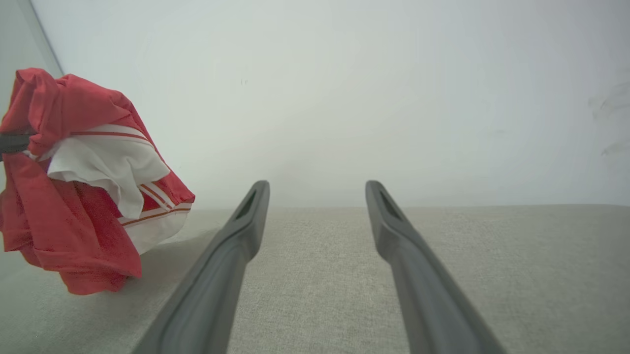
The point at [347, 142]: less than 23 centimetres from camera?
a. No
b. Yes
a. No
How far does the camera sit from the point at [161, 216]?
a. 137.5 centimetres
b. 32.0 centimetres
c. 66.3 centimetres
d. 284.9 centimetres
b. 32.0 centimetres
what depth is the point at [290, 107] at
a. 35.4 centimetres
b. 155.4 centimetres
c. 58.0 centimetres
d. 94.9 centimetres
c. 58.0 centimetres
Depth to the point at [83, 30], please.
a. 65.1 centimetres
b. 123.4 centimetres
a. 65.1 centimetres
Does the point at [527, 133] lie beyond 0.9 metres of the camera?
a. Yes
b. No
b. No
